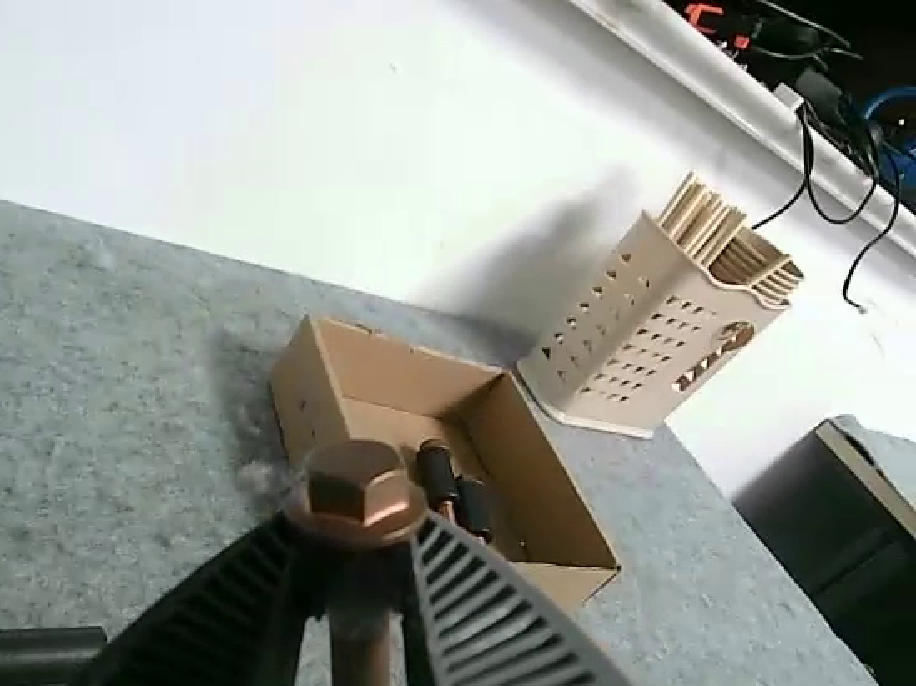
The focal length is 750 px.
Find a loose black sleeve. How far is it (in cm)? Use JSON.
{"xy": [47, 656], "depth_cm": 23.7}
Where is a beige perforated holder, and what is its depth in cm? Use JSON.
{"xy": [666, 319], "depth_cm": 54.0}
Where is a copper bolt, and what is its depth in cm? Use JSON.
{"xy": [354, 499], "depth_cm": 11.3}
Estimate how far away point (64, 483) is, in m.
0.305
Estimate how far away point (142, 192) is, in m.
0.445
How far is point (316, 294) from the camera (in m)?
0.533
